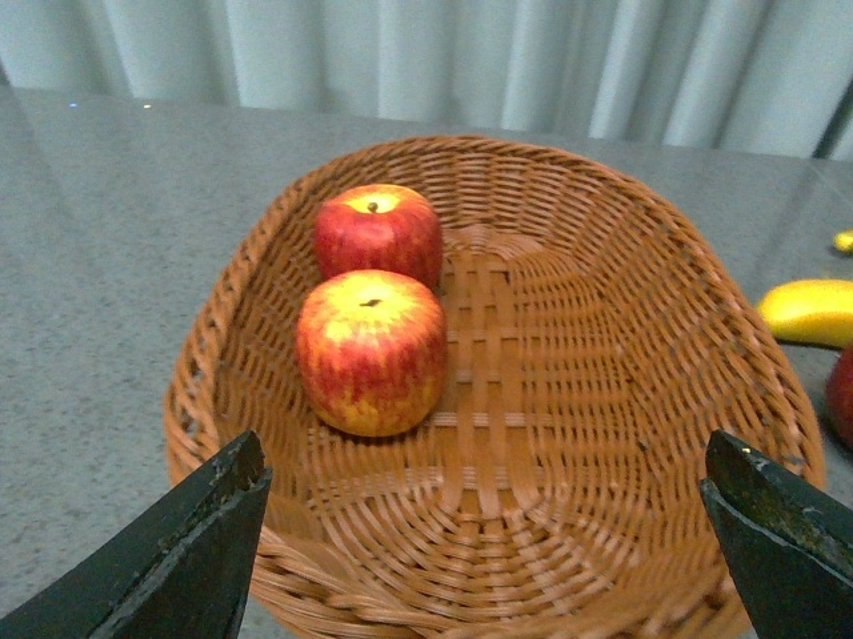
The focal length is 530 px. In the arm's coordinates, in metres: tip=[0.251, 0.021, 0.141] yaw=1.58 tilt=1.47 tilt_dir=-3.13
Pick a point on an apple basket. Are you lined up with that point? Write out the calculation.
Apple basket: at (537, 511)
Spot straight below the gripper: (445, 612)
Error right in the picture ~ 0.044 m
Error up in the picture ~ 0.063 m
Picture right, in the arm's axes = (cos(yaw), sin(yaw)) = (cos(1.58), sin(1.58)) = (-0.009, 1.000)
Picture up, in the arm's axes = (-sin(yaw), cos(yaw)) = (-1.000, -0.009)
Move = error right * picture right + error up * picture up = 0.044 * (-0.009, 1.000) + 0.063 * (-1.000, -0.009) = (-0.063, 0.043) m
New position = tip + move = (0.251, 0.021) + (-0.063, 0.043) = (0.188, 0.064) m
Distance to move = sqrt((-0.063)**2 + 0.043**2) = 0.076 m
Lined up (within 0.02 m)? 0.076 >= 0.02, so no
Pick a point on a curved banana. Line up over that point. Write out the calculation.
Curved banana: at (807, 312)
Spot straight below the gripper: (445, 612)
Error right in the picture ~ 0.221 m
Error up in the picture ~ 0.188 m
Picture right, in the arm's axes = (cos(yaw), sin(yaw)) = (cos(1.58), sin(1.58)) = (-0.009, 1.000)
Picture up, in the arm's axes = (-sin(yaw), cos(yaw)) = (-1.000, -0.009)
Move = error right * picture right + error up * picture up = 0.221 * (-0.009, 1.000) + 0.188 * (-1.000, -0.009) = (-0.190, 0.219) m
New position = tip + move = (0.251, 0.021) + (-0.190, 0.219) = (0.061, 0.240) m
Distance to move = sqrt((-0.190)**2 + 0.219**2) = 0.290 m
Lined up before the move (within 0.02 m)? 0.290 >= 0.02, so no
